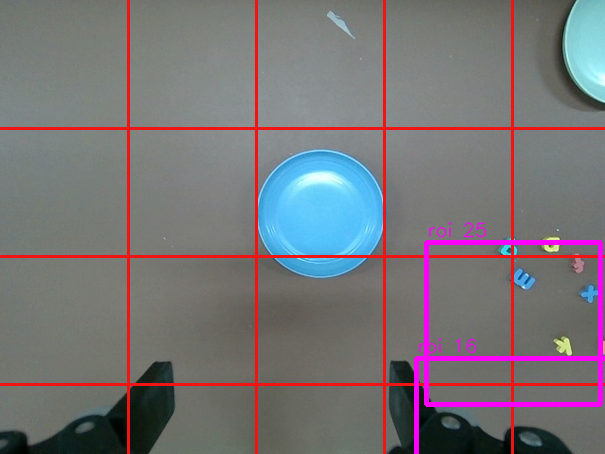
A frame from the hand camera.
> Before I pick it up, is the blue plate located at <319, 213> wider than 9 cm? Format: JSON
{"value": true}
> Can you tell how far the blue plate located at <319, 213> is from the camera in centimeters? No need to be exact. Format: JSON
{"value_cm": 58}
